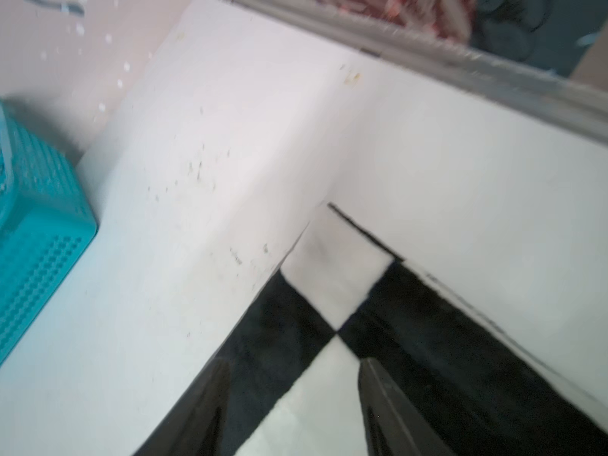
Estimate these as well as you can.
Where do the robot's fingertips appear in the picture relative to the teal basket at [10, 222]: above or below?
below

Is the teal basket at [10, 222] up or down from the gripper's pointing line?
down

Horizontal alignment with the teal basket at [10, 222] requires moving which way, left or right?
left

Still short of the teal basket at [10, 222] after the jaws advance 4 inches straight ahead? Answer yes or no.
yes

